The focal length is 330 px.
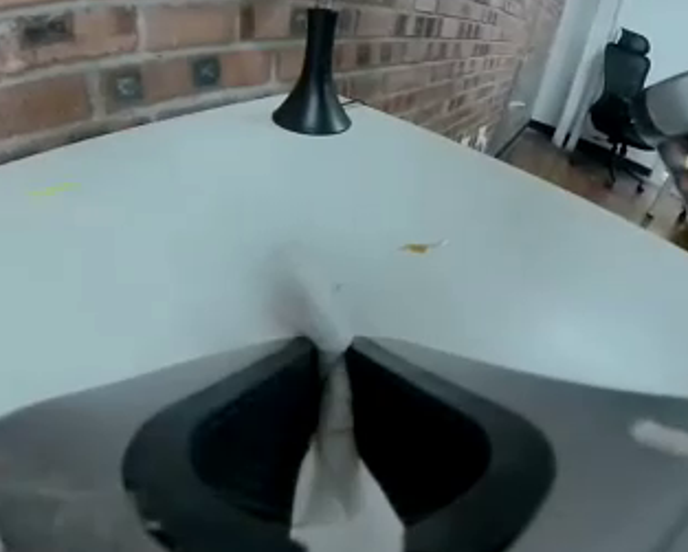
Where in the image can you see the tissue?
(348,533)

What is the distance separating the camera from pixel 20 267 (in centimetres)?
16.2

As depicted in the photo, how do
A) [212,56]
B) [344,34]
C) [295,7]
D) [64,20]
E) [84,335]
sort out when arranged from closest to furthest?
[84,335] < [64,20] < [212,56] < [295,7] < [344,34]

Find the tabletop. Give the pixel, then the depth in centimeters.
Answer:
[49,282], 16.2 centimeters

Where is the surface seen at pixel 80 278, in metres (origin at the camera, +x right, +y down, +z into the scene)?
(-0.154, 0.011, 0.170)

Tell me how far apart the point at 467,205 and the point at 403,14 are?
20.09 inches

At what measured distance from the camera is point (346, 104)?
42.6cm

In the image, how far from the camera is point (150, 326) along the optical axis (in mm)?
163

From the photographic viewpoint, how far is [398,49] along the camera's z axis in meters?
0.583

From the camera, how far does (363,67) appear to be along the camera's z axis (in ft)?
1.752

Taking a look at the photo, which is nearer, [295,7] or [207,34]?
[207,34]

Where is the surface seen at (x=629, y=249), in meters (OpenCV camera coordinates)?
(0.272, -0.007, 0.272)

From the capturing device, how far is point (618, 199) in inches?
78.20

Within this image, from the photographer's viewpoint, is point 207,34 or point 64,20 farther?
point 207,34

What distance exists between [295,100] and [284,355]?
0.322 metres

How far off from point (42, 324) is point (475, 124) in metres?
1.494

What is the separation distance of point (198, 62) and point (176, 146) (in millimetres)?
120

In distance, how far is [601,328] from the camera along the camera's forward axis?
0.205 meters

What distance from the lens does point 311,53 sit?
0.304 m
